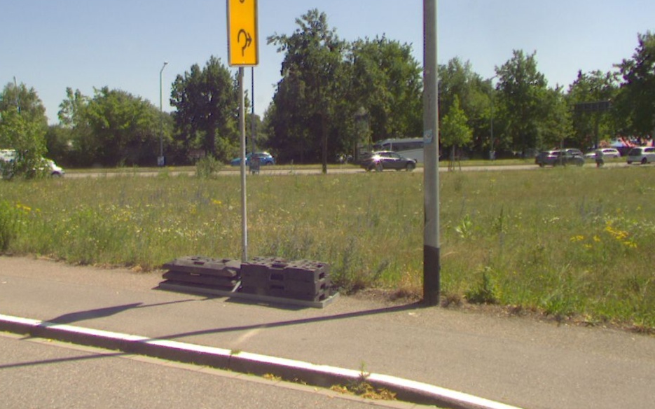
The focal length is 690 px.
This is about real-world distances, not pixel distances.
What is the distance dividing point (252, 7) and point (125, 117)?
6058 cm

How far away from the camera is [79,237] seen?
30.3ft

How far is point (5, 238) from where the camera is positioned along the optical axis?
368 inches

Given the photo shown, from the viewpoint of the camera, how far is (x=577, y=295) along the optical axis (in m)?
7.13

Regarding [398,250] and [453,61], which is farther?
[453,61]

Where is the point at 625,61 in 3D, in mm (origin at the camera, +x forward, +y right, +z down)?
(60066, 23570, -11242)

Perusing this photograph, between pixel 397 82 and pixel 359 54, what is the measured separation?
29.6 m

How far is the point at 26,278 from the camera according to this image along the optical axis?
25.1 feet

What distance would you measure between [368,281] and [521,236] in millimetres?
5625

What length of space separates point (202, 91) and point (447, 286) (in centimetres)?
6237

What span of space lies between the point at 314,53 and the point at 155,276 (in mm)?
38381

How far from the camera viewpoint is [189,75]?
68.2m

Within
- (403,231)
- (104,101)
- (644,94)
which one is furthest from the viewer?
(104,101)

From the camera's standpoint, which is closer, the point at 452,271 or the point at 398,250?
the point at 452,271

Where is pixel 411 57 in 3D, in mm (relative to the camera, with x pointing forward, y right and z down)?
(79927, 9224, -16108)

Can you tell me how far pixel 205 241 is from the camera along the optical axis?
30.5ft

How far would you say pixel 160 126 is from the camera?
237ft

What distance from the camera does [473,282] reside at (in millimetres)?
7711

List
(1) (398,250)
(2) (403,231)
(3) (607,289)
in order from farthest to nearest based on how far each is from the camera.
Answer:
(2) (403,231), (1) (398,250), (3) (607,289)

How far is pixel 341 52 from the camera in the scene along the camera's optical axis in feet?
152

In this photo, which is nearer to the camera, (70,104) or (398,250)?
(398,250)

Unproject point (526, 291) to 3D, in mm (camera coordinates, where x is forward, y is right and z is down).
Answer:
(6840, 1785, 759)

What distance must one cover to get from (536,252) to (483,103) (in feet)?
245
